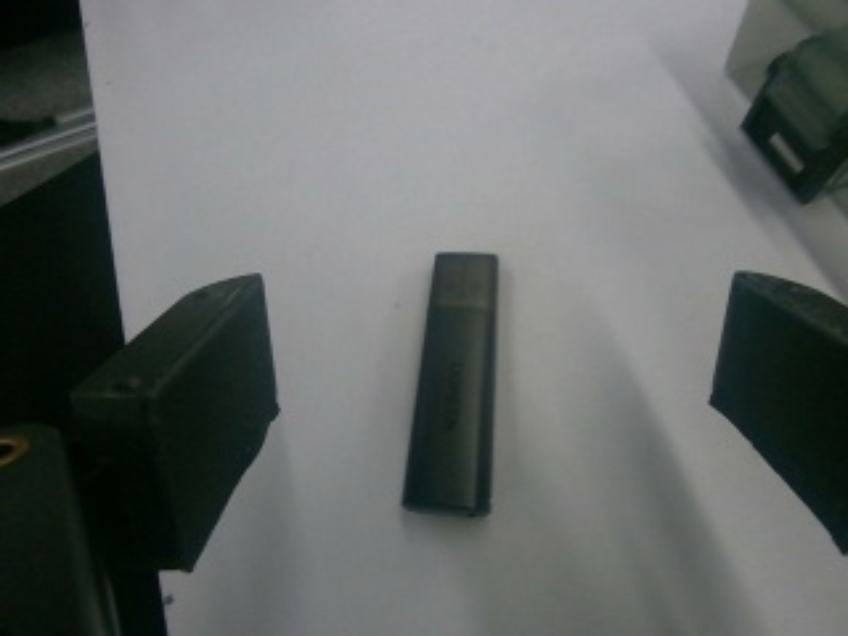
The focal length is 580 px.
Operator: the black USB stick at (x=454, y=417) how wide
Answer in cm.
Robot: 1.6
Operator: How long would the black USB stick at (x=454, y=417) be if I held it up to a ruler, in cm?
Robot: 6.0
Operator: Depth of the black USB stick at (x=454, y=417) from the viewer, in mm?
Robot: 123
